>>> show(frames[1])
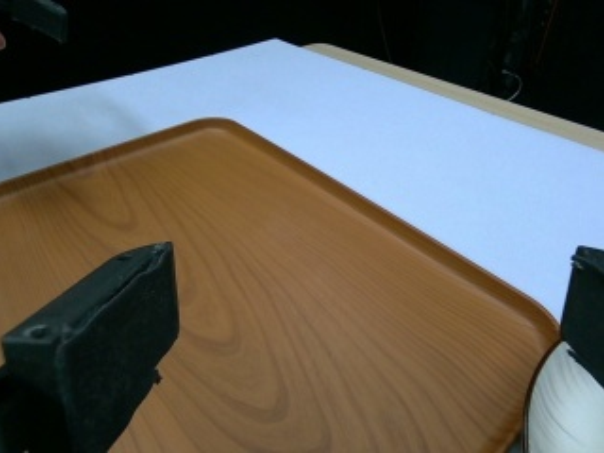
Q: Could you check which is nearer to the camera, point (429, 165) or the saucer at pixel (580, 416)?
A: Pretty sure it's the saucer at pixel (580, 416).
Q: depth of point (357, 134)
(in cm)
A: About 42.2 cm from the camera.
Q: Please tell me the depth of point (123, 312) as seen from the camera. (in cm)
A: It's roughly 6.9 cm from the lens.
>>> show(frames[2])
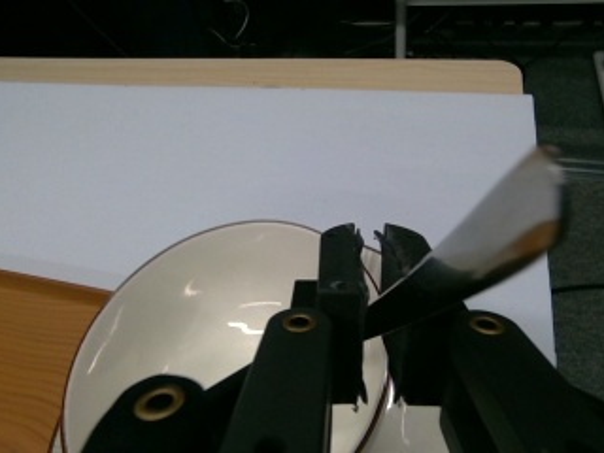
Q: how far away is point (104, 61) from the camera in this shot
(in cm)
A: The depth is 54.7 cm.
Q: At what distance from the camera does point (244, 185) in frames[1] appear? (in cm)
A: Its depth is about 34.9 cm.
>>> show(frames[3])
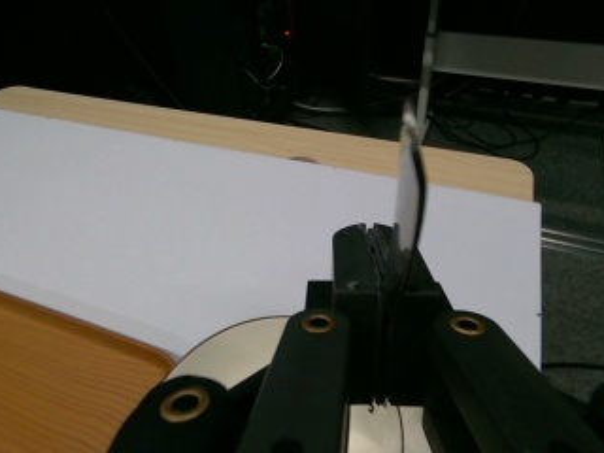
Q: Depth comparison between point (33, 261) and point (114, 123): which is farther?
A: The farther one is point (114, 123).
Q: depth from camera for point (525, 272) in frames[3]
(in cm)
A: Point (525, 272) in frames[3] sits about 31.2 cm away.
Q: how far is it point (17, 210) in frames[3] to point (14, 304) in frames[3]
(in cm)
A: 14.4 cm
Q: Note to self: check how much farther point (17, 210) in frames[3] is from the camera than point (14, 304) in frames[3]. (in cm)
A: My estimate is 10.3 cm.
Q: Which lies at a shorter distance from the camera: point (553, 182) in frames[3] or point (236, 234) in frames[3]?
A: Point (236, 234) in frames[3], it seems.
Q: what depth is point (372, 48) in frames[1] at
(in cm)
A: I'd say 145.1 cm.
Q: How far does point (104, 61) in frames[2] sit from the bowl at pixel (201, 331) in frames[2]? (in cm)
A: Estimated: 49.2 cm.
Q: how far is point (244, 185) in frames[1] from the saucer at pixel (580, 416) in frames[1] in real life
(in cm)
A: About 27.3 cm apart.
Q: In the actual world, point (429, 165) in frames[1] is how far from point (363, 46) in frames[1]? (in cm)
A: That's roughly 123.9 cm.
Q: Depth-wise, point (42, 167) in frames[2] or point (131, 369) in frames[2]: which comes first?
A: The nearer one is point (131, 369) in frames[2].
